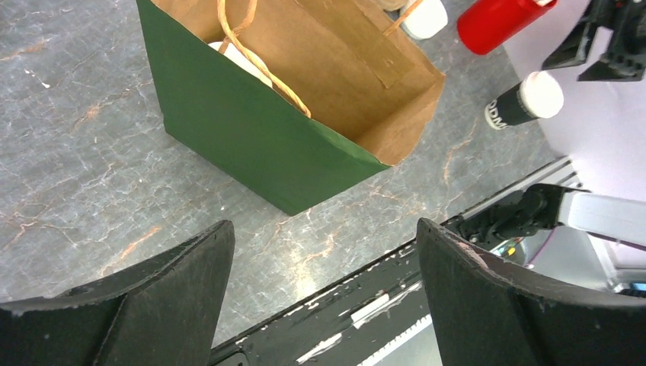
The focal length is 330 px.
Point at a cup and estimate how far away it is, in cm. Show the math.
Pixel: (532, 101)
Opposite edges: (512, 87), (534, 119)
Size in pixels = sqrt((534 - 512)^2 + (119 - 87)^2) = 39 px
Actual size: about 7.4 cm
Depth = focal length * actual size / size in pixels = 330 * 7.4 / 39 = 62.6 cm
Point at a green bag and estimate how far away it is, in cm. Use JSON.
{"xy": [366, 81], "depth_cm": 33.9}
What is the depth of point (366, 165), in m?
0.244
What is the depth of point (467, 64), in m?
0.707
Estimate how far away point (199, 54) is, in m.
0.220
